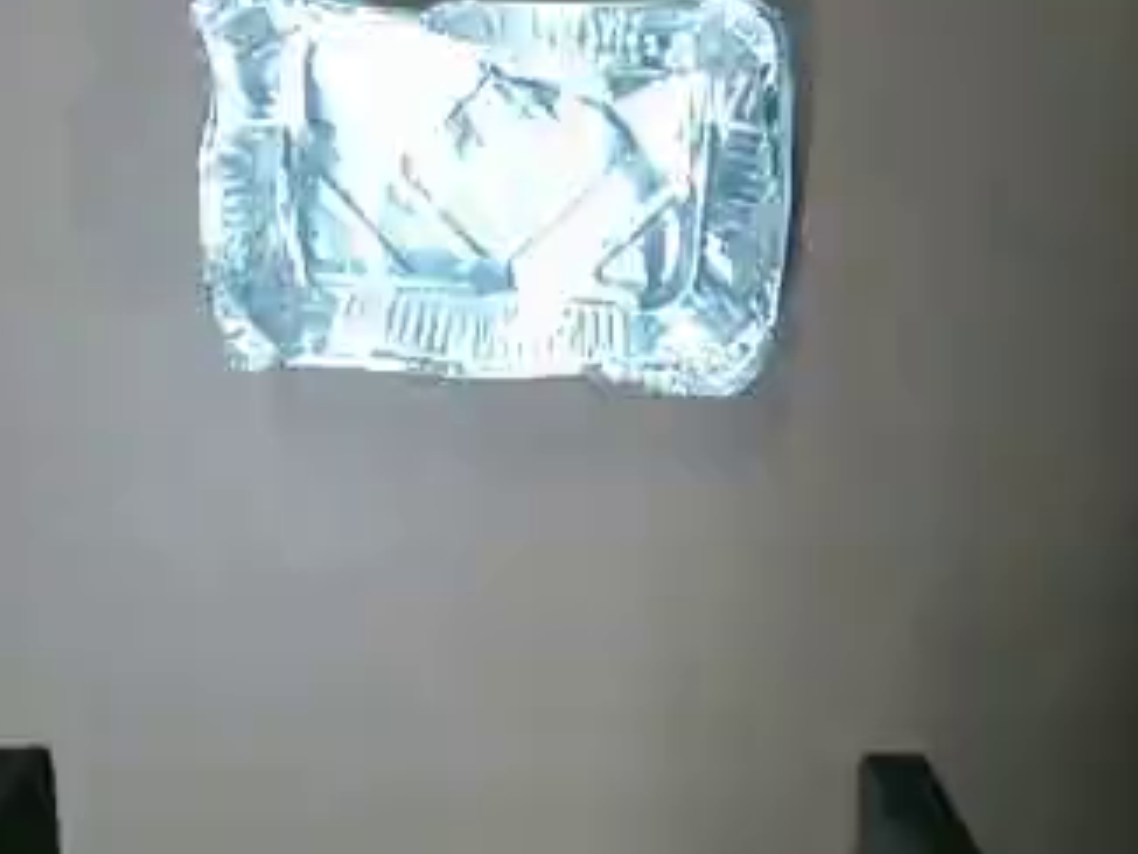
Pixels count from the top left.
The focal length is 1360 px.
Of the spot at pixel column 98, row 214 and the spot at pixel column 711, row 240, the spot at pixel column 98, row 214 is lower.
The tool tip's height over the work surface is 425 mm.
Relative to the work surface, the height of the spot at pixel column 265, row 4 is 39 mm.
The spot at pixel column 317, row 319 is 41 mm above the work surface.
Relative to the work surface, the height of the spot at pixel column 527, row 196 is 21 mm.
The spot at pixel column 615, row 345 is 32 mm above the work surface.
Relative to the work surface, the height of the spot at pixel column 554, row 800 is 0 mm.
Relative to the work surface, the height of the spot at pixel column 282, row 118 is 25 mm.
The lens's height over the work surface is 567 mm.
